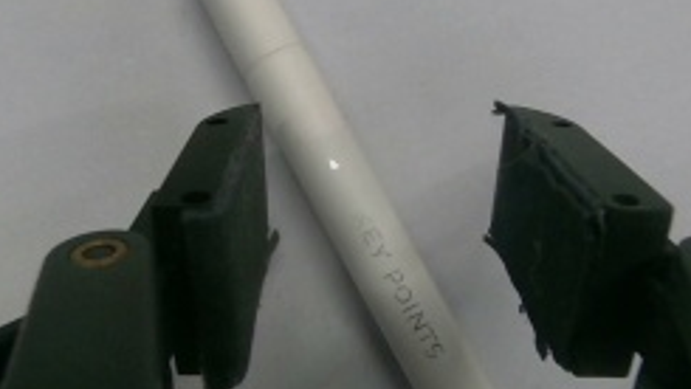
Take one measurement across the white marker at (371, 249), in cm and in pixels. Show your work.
Physical size ≈ 1.2 cm
Endpoints: (346, 264), (405, 231)
Size in the image = √((405 − 346)² + (264 − 231)²) = 68 px
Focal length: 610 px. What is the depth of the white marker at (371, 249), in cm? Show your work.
Distance from the camera = focal length × physical size / size in the image = 610 × 1.2 / 68 = 10.8 cm
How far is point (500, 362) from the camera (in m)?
0.117
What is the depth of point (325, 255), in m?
0.116
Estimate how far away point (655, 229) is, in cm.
7.4
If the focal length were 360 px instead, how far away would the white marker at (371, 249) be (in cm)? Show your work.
Distance from the camera = focal length × physical size / size in the image = 360 × 1.2 / 68 = 6.4 cm
